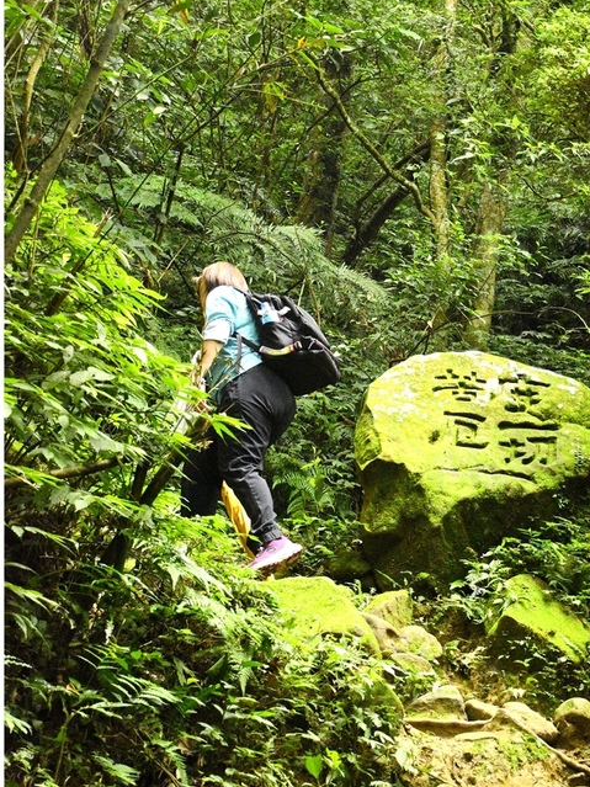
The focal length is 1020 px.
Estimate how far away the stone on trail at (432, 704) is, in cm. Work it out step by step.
Endpoints: (406, 710), (465, 710)
Actual size ≈ 28.8 cm
Apparent size = 465 - 406 = 59 px
Distance = focal length * actual size / apparent size = 1020 * 28.8 / 59 = 497.9 cm
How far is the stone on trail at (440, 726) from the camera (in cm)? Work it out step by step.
Endpoints: (406, 723), (483, 727)
Actual size ≈ 37.0 cm
Apparent size = sqrt((483 - 406)^2 + (727 - 723)^2) = 77 px
Distance = focal length * actual size / apparent size = 1020 * 37.0 / 77 = 490.1 cm
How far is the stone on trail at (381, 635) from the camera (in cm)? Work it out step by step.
Endpoints: (363, 611), (387, 655)
Actual size ≈ 26.1 cm
Apparent size = sqrt((387 - 363)^2 + (655 - 611)^2) = 50 px
Distance = focal length * actual size / apparent size = 1020 * 26.1 / 50 = 532.4 cm
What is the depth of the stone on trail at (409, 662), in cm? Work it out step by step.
Endpoints: (389, 658), (434, 670)
Actual size ≈ 23.8 cm
Apparent size = sqrt((434 - 389)^2 + (670 - 658)^2) = 47 px
Distance = focal length * actual size / apparent size = 1020 * 23.8 / 47 = 516.5 cm
